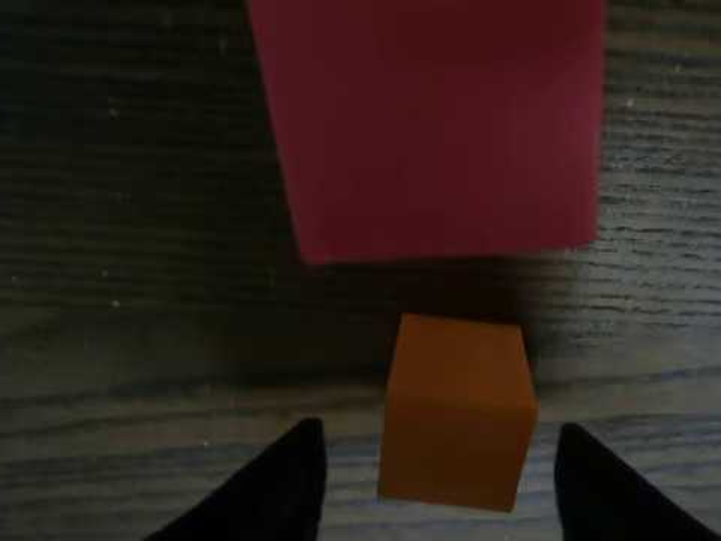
Query: Width of the orange cube greater than 6 cm?
Result: No
Query: Estimate depth: the orange cube. Use cm. A rough figure will do. Digits only.
Result: 8
